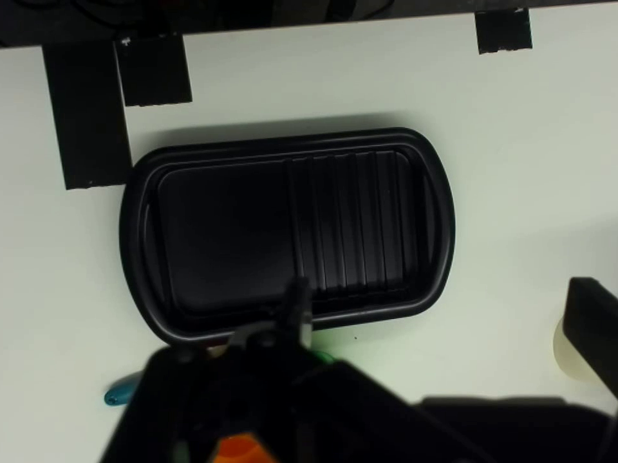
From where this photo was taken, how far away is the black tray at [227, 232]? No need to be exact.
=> 39 cm.
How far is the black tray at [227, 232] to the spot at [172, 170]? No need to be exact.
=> 6 cm.
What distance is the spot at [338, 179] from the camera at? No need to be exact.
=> 39 cm.
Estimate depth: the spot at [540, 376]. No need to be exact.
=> 43 cm.
